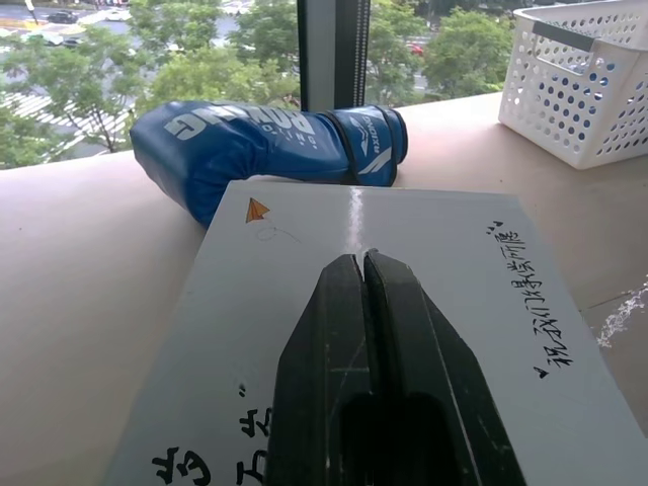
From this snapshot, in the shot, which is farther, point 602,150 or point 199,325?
point 602,150

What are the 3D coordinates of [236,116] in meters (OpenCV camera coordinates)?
(-0.058, -0.084, 0.262)

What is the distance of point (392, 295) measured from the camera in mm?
74

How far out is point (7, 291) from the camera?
265 millimetres

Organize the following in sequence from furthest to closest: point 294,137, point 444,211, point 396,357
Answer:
point 294,137, point 444,211, point 396,357

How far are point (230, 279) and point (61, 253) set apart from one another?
0.24 metres

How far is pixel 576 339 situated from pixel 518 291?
21 mm

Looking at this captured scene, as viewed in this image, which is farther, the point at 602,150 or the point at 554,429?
the point at 602,150

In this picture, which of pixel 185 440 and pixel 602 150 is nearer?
pixel 185 440

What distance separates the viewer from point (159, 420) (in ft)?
0.29

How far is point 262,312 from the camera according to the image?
0.11 m

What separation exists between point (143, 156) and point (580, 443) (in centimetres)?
28.9

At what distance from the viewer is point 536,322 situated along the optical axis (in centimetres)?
11.6

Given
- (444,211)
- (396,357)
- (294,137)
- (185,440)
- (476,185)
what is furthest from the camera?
(476,185)

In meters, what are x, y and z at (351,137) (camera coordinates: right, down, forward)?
(0.021, -0.083, 0.308)

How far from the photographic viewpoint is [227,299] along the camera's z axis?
116 mm

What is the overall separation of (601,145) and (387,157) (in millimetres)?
223

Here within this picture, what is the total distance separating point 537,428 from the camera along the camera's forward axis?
0.09 metres

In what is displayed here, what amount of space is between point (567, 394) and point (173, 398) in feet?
0.32

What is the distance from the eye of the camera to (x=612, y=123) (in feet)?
1.20

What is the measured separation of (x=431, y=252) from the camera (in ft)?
0.45

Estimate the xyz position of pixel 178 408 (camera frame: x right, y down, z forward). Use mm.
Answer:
(-33, 37, 89)

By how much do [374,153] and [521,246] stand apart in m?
0.20
